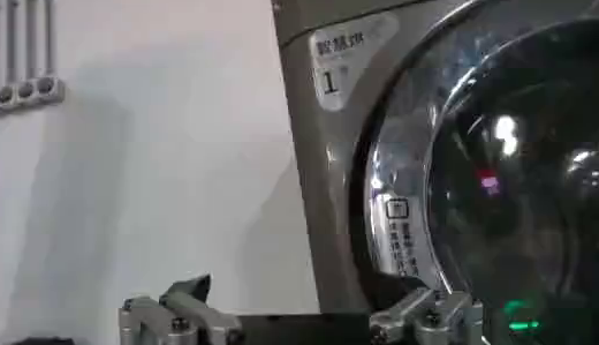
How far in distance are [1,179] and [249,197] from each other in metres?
1.026

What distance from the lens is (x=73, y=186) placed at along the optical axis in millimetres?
1391

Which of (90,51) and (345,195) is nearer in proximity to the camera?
(345,195)

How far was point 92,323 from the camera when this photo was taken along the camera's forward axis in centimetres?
125.6

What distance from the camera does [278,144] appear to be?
132.4cm

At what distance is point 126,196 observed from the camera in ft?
4.437

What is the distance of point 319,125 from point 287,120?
828mm

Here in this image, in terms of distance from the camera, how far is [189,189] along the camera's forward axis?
132.7cm

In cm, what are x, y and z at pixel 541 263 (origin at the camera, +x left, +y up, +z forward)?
(-29.0, -10.9, 46.3)

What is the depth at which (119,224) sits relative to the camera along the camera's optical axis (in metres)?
1.330

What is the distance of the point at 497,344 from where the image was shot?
1.392 feet

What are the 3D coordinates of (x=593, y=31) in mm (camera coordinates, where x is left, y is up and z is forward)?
(-349, 166, 479)

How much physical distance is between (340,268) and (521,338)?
217 millimetres

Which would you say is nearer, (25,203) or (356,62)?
(356,62)

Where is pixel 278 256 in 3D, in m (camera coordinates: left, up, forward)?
(0.071, -0.276, 1.235)

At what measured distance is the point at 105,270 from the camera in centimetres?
129.6

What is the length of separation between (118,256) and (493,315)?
123.0cm

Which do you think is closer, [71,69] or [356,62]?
[356,62]

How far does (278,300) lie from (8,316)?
1008 mm

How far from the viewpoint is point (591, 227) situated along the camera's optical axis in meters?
0.463

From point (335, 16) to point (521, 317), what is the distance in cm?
44.9
